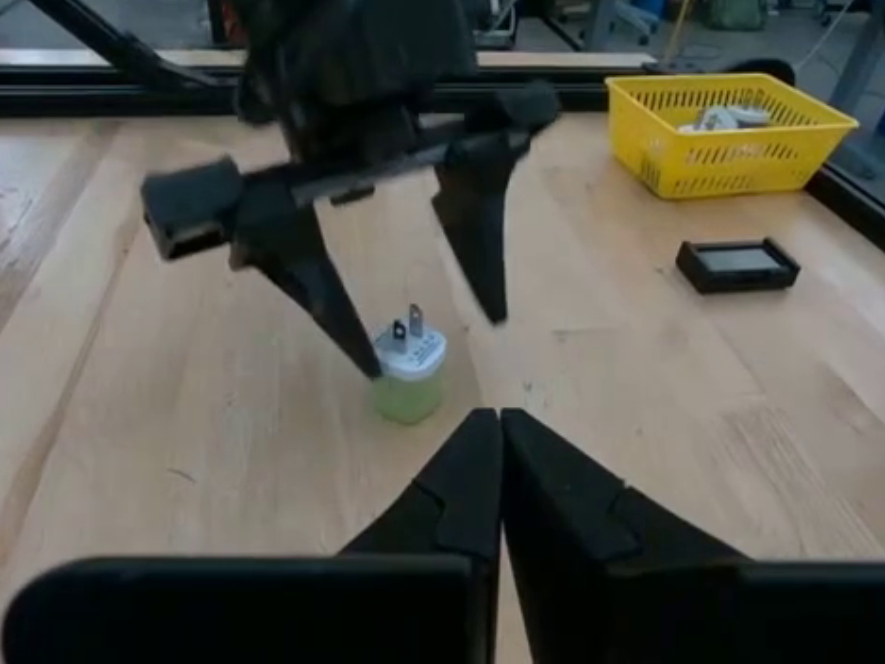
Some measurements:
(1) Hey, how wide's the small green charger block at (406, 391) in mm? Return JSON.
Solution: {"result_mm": 25}
